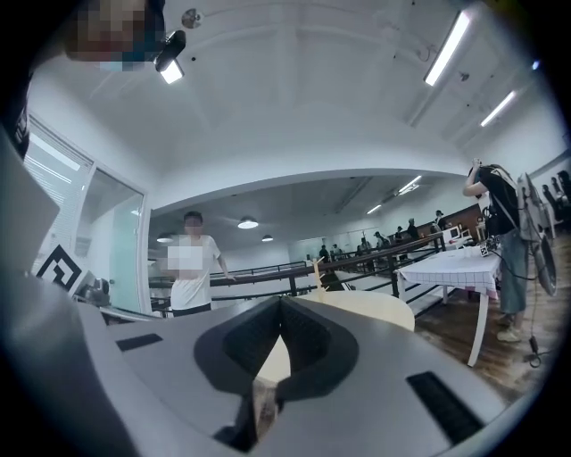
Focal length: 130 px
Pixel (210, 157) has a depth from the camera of 166 cm.
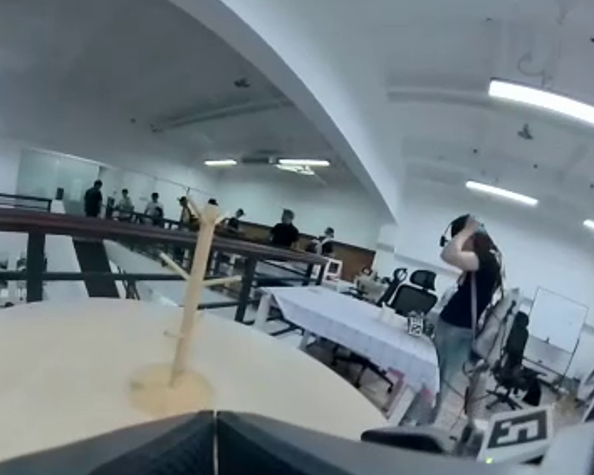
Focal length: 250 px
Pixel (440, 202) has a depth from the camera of 532 cm.
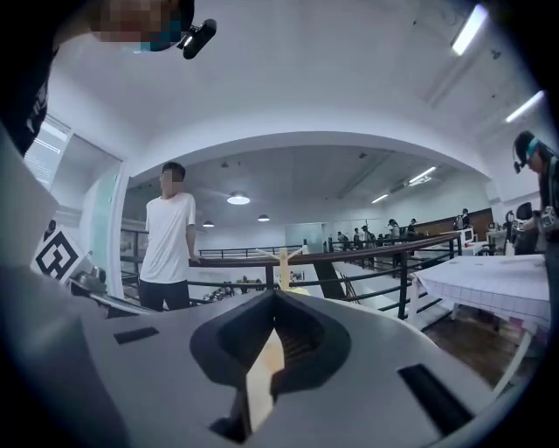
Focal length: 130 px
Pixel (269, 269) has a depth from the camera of 102 cm.
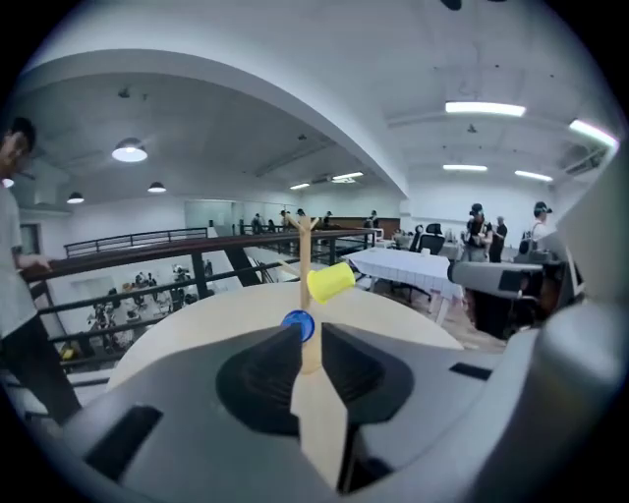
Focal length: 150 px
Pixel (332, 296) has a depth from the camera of 28 cm.
